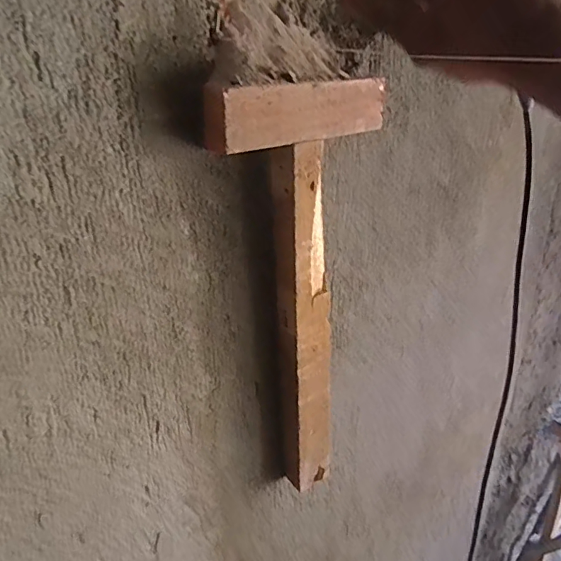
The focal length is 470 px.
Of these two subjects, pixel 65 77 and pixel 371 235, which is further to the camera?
pixel 371 235

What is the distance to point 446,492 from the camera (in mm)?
1242

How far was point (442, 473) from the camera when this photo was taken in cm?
120.7

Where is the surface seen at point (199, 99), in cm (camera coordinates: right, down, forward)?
(-7.3, -16.5, 42.5)

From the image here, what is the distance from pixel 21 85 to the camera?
336mm

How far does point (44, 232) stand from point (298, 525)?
645 millimetres

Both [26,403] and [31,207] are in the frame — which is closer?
[31,207]

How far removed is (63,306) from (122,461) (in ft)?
0.64

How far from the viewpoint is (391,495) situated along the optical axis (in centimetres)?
101.3

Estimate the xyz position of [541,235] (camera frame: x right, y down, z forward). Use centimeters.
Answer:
(66.2, -11.5, 115.3)

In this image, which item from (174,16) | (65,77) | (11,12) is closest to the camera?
(11,12)

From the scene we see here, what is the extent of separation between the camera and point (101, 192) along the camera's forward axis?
39.7cm

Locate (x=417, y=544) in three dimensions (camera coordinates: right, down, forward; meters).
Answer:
(0.374, 0.717, 1.268)

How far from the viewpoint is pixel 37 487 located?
0.45 m

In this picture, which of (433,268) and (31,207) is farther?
(433,268)

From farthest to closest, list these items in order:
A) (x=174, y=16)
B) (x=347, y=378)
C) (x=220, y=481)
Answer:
1. (x=347, y=378)
2. (x=220, y=481)
3. (x=174, y=16)

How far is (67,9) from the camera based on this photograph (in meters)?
0.34

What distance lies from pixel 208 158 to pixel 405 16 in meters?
0.23

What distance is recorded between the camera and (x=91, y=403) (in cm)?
45.9

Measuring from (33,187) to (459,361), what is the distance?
0.95 meters

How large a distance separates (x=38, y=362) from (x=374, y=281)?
0.47 metres

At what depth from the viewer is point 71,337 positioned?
423 mm

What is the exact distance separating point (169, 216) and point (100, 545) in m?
0.37
